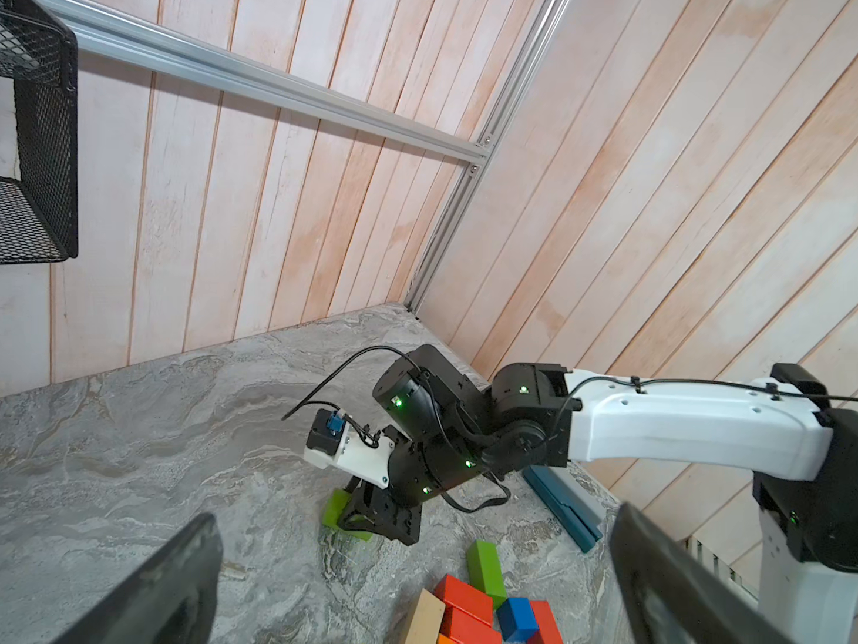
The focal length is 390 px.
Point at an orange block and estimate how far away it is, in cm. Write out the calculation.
Position in the image: (454, 593)
Opposite edges: (438, 585), (493, 613)
Size in the image = sqrt((493 - 438)^2 + (613 - 585)^2) = 62 px
Real size ≈ 6.5 cm
Depth = focal length * real size / size in the image = 390 * 6.5 / 62 = 40.9 cm
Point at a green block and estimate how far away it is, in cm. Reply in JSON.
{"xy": [482, 559], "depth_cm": 47.6}
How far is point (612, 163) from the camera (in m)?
0.737
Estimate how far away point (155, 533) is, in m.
0.380
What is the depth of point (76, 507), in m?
0.369
